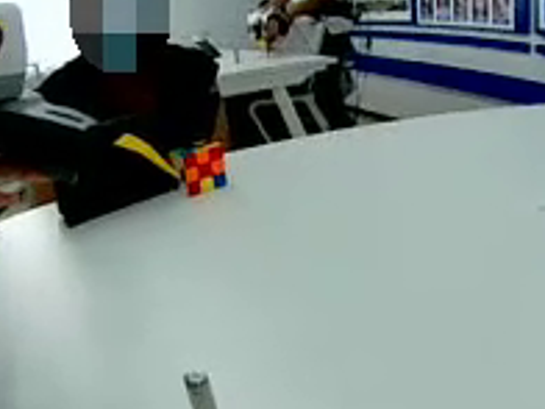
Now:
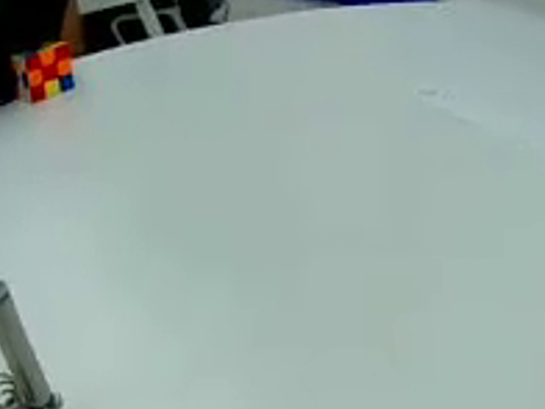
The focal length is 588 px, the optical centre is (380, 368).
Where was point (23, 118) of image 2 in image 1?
[182, 209]
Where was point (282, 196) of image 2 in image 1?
[414, 305]
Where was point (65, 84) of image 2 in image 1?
[219, 182]
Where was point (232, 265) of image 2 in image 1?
[373, 364]
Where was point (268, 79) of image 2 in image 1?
[401, 189]
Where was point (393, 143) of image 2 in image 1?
[508, 258]
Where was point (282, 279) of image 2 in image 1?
[412, 378]
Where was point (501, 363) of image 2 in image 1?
out of view
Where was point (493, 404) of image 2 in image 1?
out of view
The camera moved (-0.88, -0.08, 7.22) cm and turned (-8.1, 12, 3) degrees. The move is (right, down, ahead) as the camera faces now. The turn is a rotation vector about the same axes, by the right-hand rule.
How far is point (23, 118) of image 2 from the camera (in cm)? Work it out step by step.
Match in image 1: (182, 209)
Lens distortion: too large to triangulate
Estimated depth: about 46.9 cm
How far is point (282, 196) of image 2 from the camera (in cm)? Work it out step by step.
Match in image 1: (414, 305)
Lens distortion: too large to triangulate
Estimated depth: about 33.1 cm
